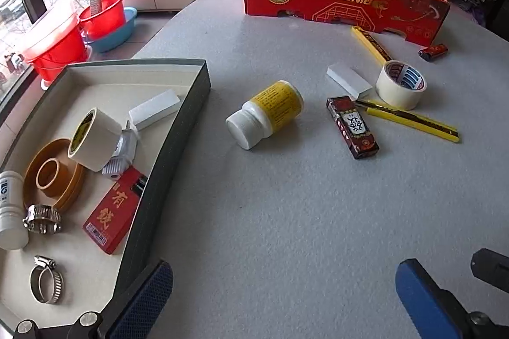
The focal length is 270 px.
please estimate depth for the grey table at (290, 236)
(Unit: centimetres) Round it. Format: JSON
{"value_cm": 19}

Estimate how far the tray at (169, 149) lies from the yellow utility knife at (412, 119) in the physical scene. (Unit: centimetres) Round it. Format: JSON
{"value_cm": 23}

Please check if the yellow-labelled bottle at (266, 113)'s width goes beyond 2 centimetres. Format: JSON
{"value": true}

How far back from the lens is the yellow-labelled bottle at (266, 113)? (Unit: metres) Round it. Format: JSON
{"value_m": 0.21}

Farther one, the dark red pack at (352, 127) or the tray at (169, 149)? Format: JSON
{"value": "dark red pack"}

